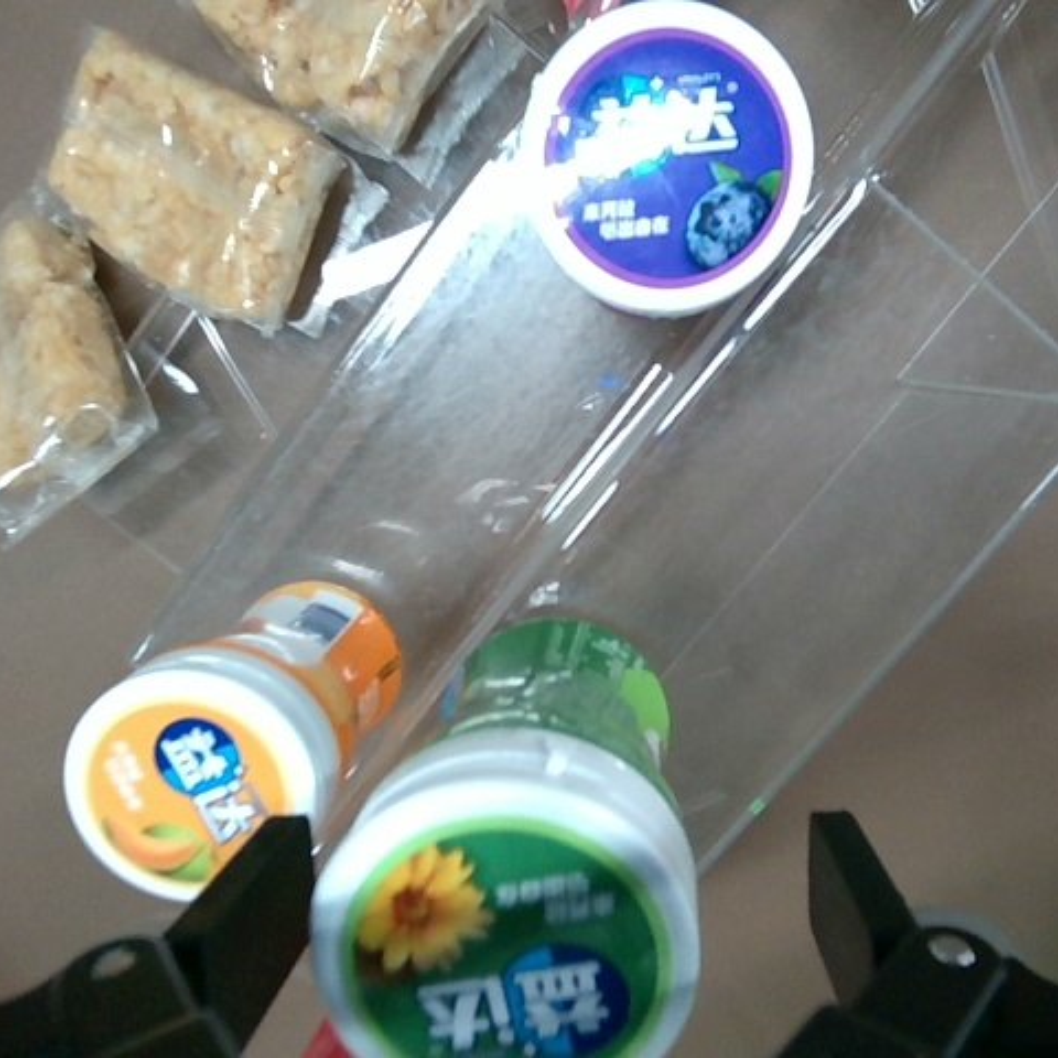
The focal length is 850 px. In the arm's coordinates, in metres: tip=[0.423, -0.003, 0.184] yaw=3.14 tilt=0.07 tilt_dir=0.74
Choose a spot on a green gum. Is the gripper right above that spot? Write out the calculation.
Green gum: at (508, 911)
Where the gripper would land: (569, 822)
Gap right in the image ≈ -0.003 m
Gap up in the image ≈ 0.009 m (measured in the arm's xy plane; from this camera angle, the point appears below the landing spot)
Image right, in the arm's axes = (cos(yaw), sin(yaw)) = (cos(3.14), sin(3.14)) = (-1.000, 0.002)
Image up, in the arm's axes = (-sin(yaw), cos(yaw)) = (-0.002, -1.000)
Move = gap right × image right + gap up × image up = -0.003 × (-1.000, 0.002) + 0.009 × (-0.002, -1.000) = (0.003, -0.009) m
Goal = tip + move = (0.423, -0.003) + (0.003, -0.009) = (0.426, -0.012) m
Length of the move = √(0.003² + (-0.009)²) = 0.009 m
Lined up (within 0.02 m)? 0.009 < 0.02, so yes
